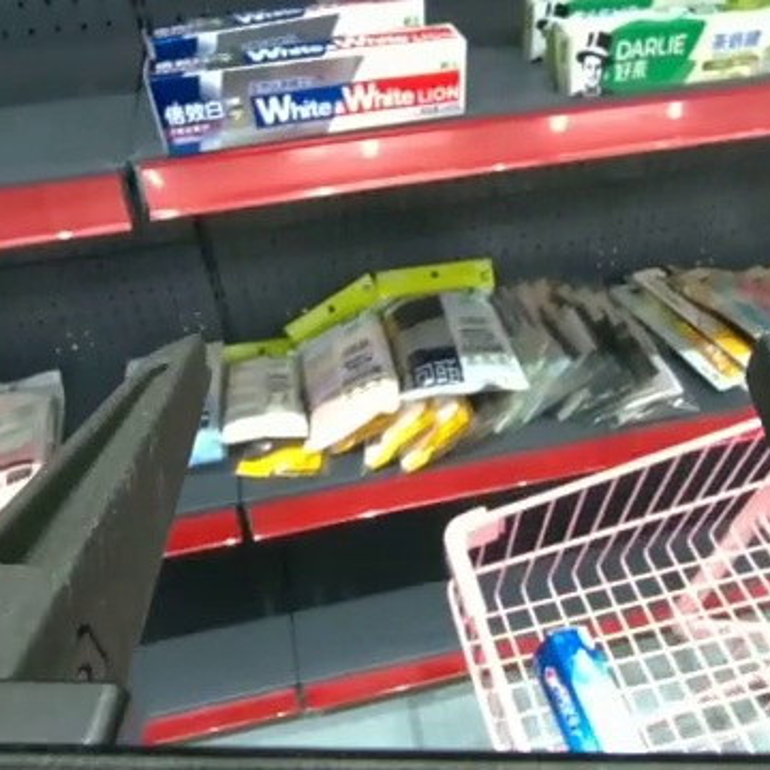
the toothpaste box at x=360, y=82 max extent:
0.235 metres
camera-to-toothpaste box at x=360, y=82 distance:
0.533 metres
